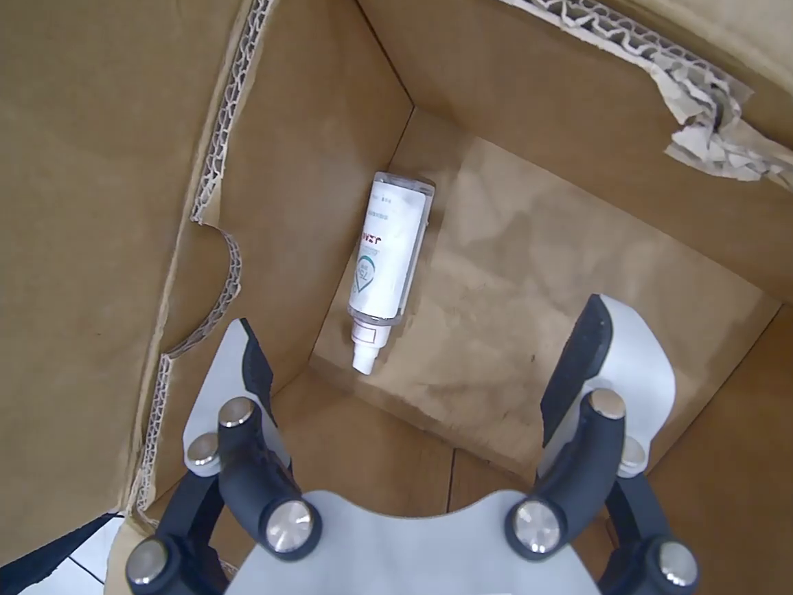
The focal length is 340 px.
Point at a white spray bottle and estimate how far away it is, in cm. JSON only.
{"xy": [386, 261], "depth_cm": 20.8}
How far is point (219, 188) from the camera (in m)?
0.103
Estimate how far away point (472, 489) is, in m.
0.238
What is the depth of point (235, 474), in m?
0.068
